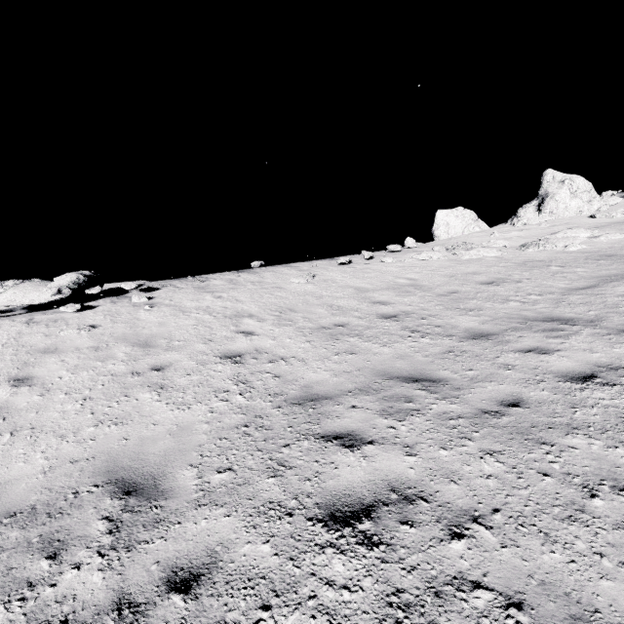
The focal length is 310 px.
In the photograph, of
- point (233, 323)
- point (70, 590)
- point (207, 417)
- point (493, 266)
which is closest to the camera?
point (70, 590)

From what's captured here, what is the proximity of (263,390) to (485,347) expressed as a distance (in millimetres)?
4286

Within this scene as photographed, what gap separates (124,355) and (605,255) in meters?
15.0

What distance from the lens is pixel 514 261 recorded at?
37.8 feet

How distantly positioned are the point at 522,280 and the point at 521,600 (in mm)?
9794

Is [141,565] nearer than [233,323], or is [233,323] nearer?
[141,565]

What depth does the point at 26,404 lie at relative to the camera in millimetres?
4969

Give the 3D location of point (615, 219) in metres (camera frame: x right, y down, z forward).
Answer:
(13.48, -4.09, 13.84)

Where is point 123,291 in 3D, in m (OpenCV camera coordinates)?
(-7.04, -0.78, 11.64)

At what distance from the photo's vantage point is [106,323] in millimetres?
8102

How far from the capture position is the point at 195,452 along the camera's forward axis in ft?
12.6

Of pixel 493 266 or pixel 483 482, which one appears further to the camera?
pixel 493 266

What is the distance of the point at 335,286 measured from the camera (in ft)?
36.4

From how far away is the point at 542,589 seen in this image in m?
2.07

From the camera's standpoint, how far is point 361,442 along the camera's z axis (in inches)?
146

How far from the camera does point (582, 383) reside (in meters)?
4.42

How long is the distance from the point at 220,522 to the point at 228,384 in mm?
2732

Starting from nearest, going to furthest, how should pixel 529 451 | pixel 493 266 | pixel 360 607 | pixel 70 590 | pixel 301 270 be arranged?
pixel 360 607 → pixel 70 590 → pixel 529 451 → pixel 493 266 → pixel 301 270

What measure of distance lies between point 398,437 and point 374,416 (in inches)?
20.4

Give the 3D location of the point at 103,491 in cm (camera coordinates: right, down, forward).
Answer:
(-223, 193, 335)

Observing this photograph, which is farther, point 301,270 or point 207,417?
point 301,270

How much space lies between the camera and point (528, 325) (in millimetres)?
6832

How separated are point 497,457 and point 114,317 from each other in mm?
9082
